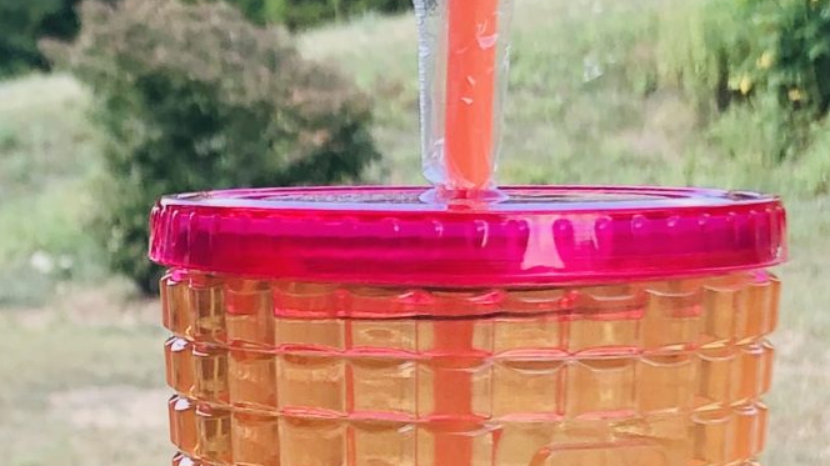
How far is the pink lid from me, looking through this camera?
A) 0.712 meters
B) 0.404 meters
=> B
Compute the depth of the surface at (403, 314) in camera coordinates.
A) 0.751 meters
B) 0.414 meters
C) 1.364 meters
=> B
What distance separates the surface at (571, 364) from the camera?
A) 0.750 meters
B) 0.416 meters
C) 1.349 meters
D) 2.428 meters
=> B
Depth reading at the surface at (515, 422)?
A) 0.418 meters
B) 0.690 meters
=> A
Could you tell me how far apart the pink lid seen at (468, 236) and the surface at (515, 422) really are?
A) 0.236 meters
B) 0.121 meters
C) 0.032 meters
D) 0.062 meters
=> C
How far into the scene is the surface at (493, 361), counting from the camera?
A) 0.415 meters
B) 0.849 meters
C) 3.551 meters
D) 1.736 meters
=> A
